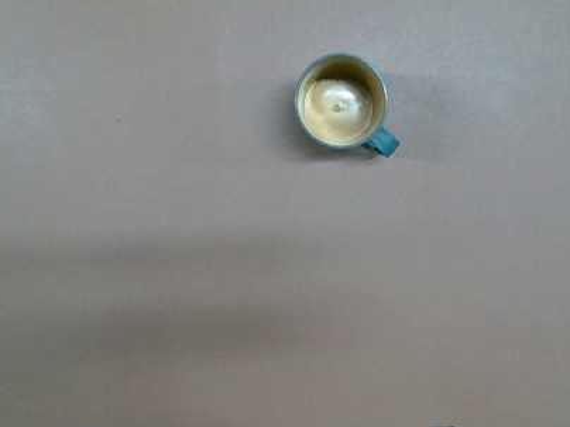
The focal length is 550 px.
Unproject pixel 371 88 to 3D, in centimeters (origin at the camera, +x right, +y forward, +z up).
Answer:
(8.7, 55.2, 12.6)

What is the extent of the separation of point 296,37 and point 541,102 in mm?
261

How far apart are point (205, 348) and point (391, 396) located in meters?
0.221

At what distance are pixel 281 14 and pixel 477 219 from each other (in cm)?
29.7

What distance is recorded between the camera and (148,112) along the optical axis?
0.592m

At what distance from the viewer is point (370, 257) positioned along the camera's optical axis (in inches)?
23.42

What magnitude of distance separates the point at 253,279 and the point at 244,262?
0.021 metres

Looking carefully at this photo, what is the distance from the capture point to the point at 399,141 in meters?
0.575

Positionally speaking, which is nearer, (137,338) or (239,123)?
(239,123)

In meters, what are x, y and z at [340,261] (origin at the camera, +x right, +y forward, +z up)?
(0.062, 0.598, -0.053)

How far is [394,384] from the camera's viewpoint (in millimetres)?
612

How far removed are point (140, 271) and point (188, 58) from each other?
238 millimetres

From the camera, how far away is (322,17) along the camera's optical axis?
1.853 feet

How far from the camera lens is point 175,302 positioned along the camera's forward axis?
61.9 centimetres

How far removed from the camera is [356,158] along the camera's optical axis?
1.907 ft

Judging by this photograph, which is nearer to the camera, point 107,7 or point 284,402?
point 107,7

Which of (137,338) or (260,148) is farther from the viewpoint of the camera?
(137,338)

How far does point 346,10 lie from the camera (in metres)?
0.562

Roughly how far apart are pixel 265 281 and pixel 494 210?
26.0 cm

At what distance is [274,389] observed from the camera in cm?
62.5

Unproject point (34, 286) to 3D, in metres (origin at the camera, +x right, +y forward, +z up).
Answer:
(-0.286, 0.630, -0.084)
